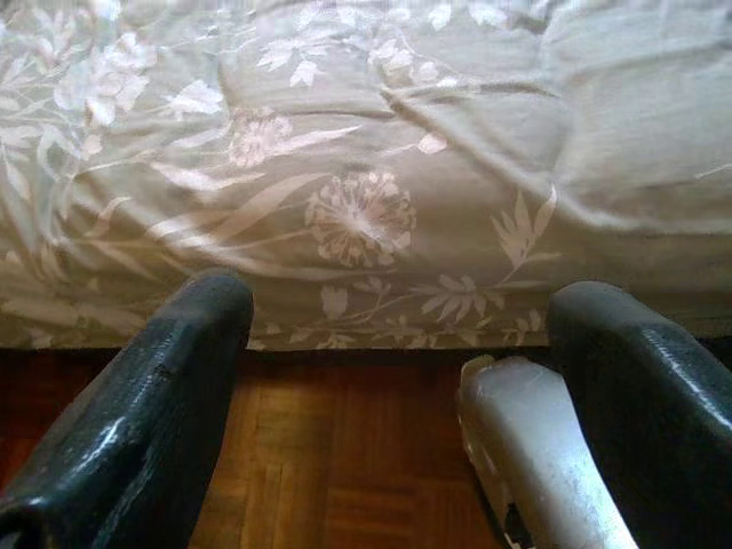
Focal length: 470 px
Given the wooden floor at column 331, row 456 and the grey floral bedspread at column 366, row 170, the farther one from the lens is the wooden floor.
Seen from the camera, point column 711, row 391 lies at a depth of 5.8 centimeters.
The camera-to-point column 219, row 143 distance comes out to 30.4 centimeters.
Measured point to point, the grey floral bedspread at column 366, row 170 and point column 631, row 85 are 16.4 centimeters apart.
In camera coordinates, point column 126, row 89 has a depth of 33.4 centimeters.
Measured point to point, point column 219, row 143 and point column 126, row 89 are 9.5 centimeters apart.
